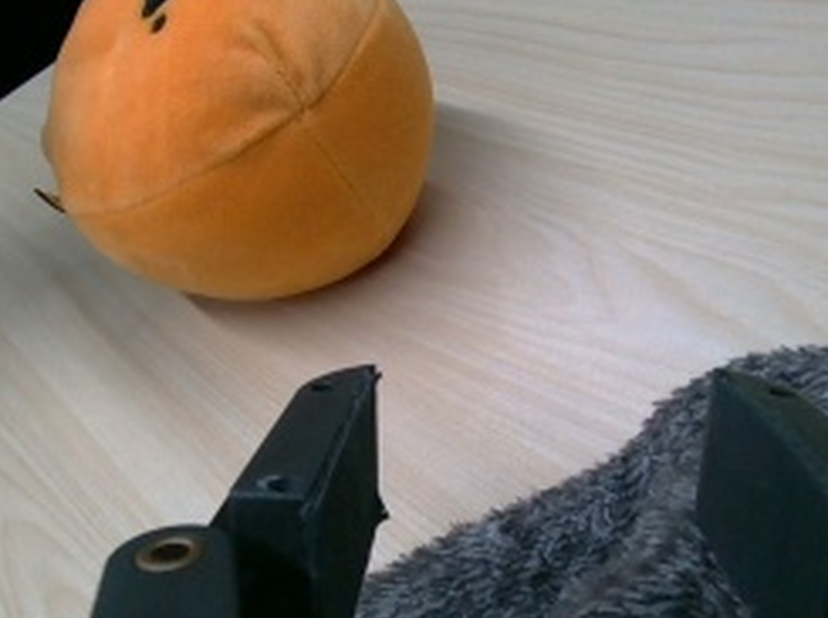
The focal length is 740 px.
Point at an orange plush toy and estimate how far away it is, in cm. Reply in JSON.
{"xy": [245, 106], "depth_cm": 19.9}
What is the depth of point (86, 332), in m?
0.30
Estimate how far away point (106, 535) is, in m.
0.23
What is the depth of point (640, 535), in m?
0.12
